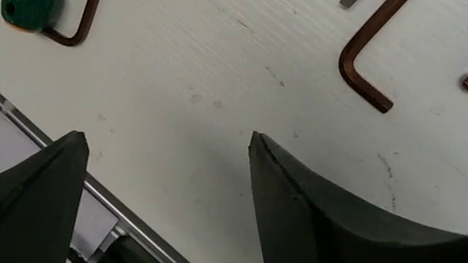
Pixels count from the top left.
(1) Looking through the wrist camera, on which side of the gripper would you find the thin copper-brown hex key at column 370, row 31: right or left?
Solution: right
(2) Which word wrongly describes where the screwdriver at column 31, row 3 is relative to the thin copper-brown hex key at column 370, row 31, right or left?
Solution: right
